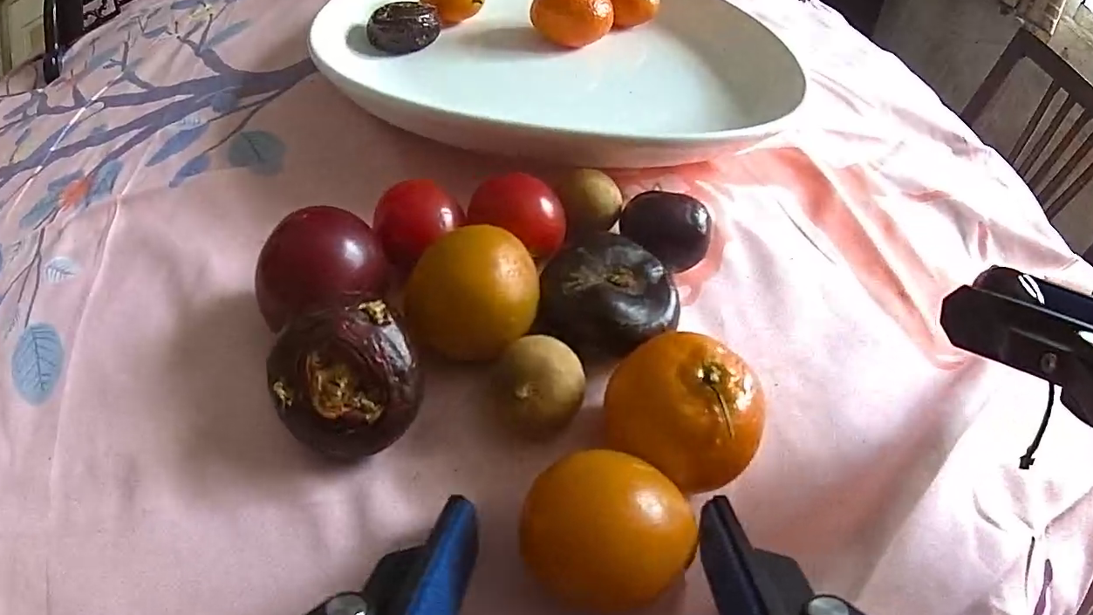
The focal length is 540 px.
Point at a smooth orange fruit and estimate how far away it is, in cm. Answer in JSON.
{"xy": [607, 529], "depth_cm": 10.0}
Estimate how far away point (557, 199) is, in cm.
16.2
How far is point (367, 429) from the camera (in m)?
0.117
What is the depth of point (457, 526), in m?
0.103
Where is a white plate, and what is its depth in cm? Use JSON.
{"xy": [588, 95], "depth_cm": 22.9}
